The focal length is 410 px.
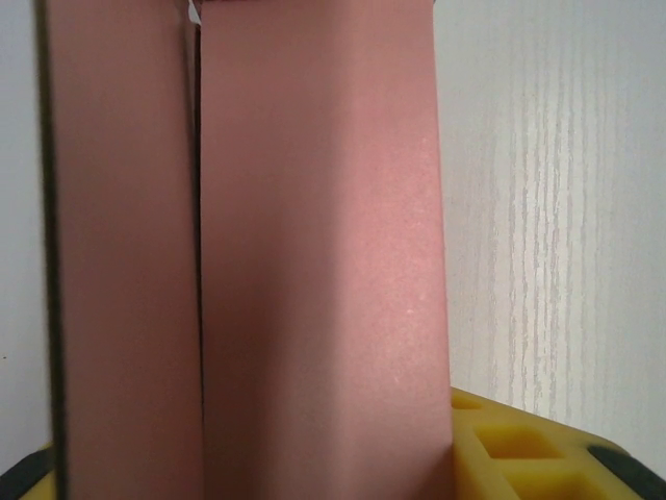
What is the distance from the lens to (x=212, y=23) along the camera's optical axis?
64 millimetres

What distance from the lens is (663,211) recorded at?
0.16 m

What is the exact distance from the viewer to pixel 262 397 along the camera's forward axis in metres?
0.06

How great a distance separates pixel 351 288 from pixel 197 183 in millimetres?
30

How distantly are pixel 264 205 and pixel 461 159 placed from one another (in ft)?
0.42

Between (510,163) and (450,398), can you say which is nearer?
(450,398)

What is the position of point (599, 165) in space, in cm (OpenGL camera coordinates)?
(11.1, 3.5, -16.6)

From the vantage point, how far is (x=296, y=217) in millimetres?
62

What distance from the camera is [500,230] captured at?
16.7cm

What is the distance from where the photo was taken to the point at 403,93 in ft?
0.21

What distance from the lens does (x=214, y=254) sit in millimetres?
63

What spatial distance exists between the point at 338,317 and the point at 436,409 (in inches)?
0.84

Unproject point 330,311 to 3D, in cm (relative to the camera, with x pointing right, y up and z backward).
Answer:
(0.0, -0.9, -6.2)

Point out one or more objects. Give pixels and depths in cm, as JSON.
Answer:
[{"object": "pink walls", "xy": [312, 260], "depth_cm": 6.2}]

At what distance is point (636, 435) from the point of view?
0.16m

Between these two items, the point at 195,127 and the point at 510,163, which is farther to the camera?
the point at 510,163

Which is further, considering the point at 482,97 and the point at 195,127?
the point at 482,97

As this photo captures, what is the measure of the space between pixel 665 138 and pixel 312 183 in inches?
7.01
